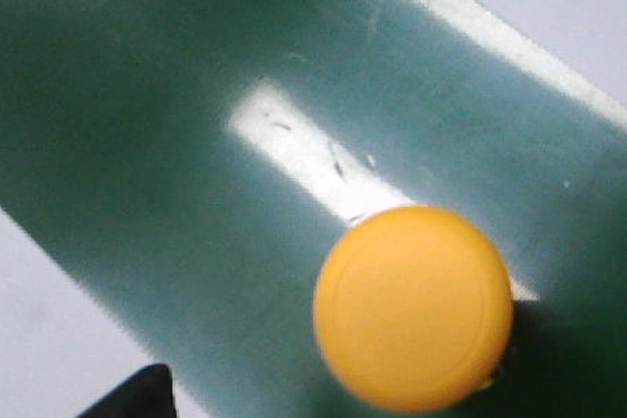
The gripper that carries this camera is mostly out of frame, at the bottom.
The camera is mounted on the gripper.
Operator: How do I get my jaws over to the yellow button? Need all three directions.
Robot: 0.0 inches to the left, 0.5 inches up and 0.5 inches forward, relative to the hand.
Operator: What's the lateral misalignment of the green belt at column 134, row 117 relative to the jaws?
Robot: It's 3.6 inches to the left.
Operator: Would the gripper still be short of the green belt after advancing 9.7 inches in the direction it points?
Robot: no
